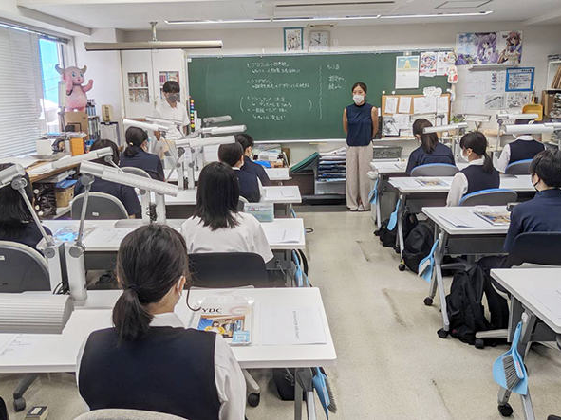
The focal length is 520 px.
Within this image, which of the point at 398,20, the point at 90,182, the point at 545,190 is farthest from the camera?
the point at 398,20

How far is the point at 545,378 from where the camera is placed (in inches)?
108

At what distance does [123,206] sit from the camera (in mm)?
3659

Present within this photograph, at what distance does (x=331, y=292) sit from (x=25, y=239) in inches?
87.3

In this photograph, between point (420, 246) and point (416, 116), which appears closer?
point (420, 246)

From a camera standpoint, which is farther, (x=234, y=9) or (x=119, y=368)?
(x=234, y=9)

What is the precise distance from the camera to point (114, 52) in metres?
6.59

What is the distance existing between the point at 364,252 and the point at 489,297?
5.91 ft

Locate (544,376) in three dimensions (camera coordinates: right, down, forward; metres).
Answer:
(1.38, 0.88, 2.77)

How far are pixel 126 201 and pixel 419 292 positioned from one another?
7.43 ft

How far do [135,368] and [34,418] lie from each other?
1505 millimetres

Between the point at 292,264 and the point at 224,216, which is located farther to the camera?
the point at 292,264

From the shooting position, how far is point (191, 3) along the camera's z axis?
4.86m

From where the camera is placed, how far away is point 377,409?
2509mm

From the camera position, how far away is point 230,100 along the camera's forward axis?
7.11m

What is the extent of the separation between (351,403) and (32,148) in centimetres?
490

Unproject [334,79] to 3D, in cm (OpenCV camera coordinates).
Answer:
(72, -175, 702)

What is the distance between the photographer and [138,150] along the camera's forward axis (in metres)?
4.45

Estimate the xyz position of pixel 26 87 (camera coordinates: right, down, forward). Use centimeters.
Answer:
(-281, -135, 574)

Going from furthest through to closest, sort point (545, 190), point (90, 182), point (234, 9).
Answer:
point (234, 9) > point (545, 190) > point (90, 182)

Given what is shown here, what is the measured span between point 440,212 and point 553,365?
1098 mm

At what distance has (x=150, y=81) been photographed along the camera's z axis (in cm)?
676

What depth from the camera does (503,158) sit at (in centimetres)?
511
